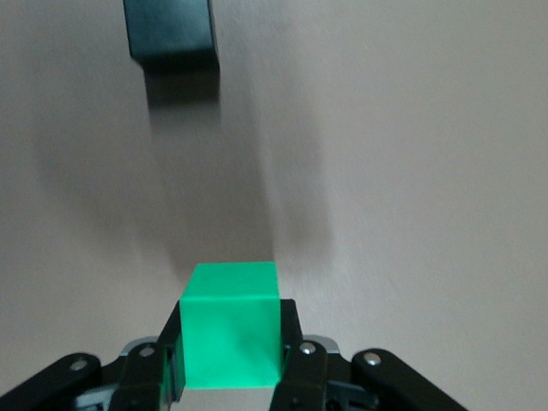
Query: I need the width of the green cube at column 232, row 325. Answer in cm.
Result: 3.3
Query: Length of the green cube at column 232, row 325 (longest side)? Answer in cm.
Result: 4.9
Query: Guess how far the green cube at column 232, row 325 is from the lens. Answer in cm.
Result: 12.0
